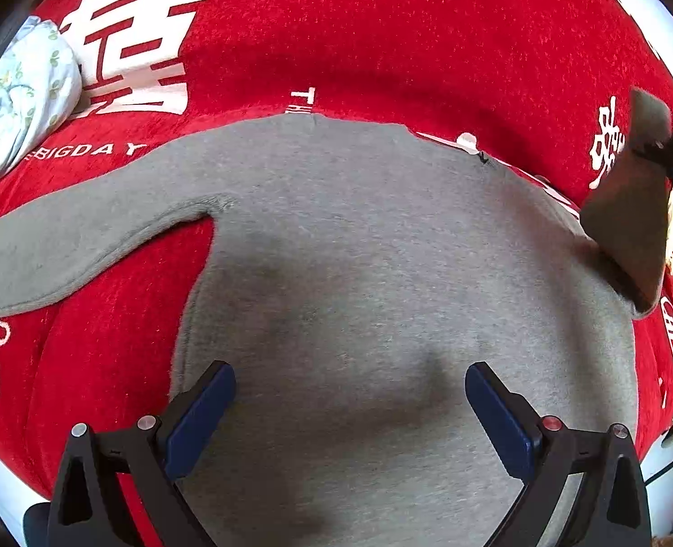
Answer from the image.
distance from the red blanket @ x=391, y=47 to the small grey sweater @ x=346, y=264: 296 mm
the small grey sweater @ x=346, y=264 camera depth: 156 mm
the spot at x=352, y=294 depth (from camera): 146 mm
camera range to the red blanket @ x=391, y=47: 254 mm
the spot at x=472, y=508 distance from viewpoint: 92 mm
lens-to-spot at x=322, y=136 distance: 242 mm
sensor-to-spot at x=362, y=483 distance: 95 mm
